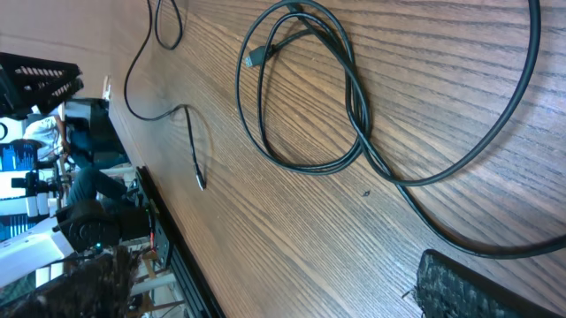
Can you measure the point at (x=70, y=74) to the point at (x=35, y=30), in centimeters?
55.2 cm
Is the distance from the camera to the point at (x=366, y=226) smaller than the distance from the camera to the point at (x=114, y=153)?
Yes
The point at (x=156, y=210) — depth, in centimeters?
56.0 cm
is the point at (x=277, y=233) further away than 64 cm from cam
No
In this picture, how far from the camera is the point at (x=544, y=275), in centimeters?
15.5 cm
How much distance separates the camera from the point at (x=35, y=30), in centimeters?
74.6 cm
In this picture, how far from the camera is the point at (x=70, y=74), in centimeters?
38.6 cm
